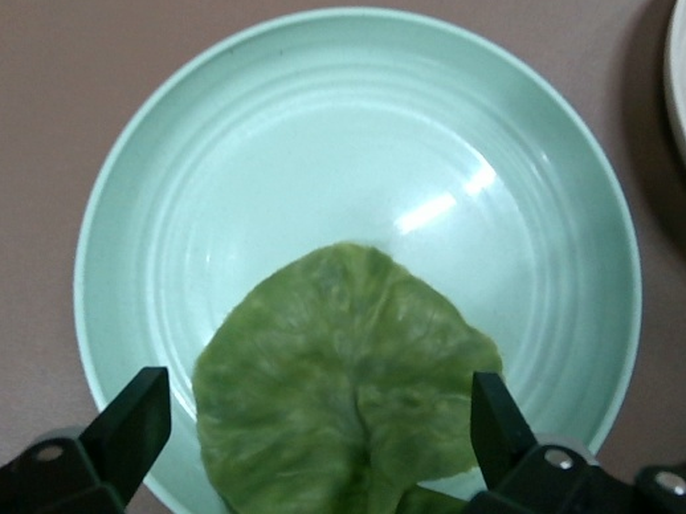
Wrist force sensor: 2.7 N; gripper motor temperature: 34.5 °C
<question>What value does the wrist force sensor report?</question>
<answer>The wrist force sensor reports 2.7 N.</answer>
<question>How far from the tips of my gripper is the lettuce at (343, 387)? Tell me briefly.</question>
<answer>Around 2.4 centimeters to the lettuce at (343, 387).</answer>
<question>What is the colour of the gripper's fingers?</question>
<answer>Black</answer>
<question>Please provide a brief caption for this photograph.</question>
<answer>Leaf on a plate beneath a robotic gripper</answer>
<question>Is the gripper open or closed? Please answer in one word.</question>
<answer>Open</answer>
